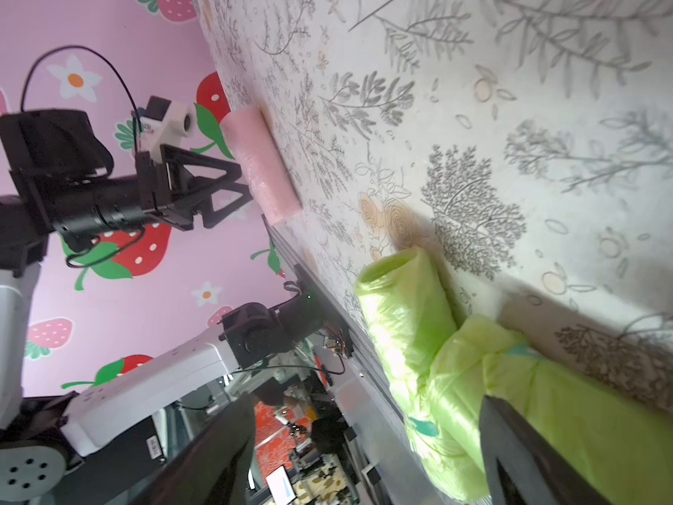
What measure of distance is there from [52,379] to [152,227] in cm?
35.5

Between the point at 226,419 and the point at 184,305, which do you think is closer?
the point at 226,419

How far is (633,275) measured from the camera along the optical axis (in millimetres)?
85

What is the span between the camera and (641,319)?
0.09 m

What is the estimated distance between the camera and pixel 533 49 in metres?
0.09

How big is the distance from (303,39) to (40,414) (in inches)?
18.12

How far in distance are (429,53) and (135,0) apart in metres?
0.62

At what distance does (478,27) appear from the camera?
0.10m

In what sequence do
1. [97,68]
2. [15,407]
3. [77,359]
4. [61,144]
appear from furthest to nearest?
1. [77,359]
2. [97,68]
3. [15,407]
4. [61,144]

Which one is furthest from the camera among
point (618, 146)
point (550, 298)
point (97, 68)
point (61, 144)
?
point (97, 68)

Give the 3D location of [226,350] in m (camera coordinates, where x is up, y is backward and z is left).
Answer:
(-0.125, -0.436, 0.148)

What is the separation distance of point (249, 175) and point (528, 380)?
349 mm

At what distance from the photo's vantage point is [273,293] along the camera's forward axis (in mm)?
843

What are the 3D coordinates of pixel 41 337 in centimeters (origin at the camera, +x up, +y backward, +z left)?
(-15.1, -64.5, 56.3)

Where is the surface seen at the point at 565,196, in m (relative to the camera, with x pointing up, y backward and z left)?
(0.017, -0.094, -0.076)

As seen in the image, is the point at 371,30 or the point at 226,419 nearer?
the point at 226,419

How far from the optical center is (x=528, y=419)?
0.10 meters

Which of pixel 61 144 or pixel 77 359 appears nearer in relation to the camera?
pixel 61 144

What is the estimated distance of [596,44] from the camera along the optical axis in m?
0.07

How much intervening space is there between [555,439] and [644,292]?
0.168 ft

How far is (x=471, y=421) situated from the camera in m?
0.12

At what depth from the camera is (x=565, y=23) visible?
0.249 feet

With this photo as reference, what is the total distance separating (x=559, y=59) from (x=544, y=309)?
0.09 metres
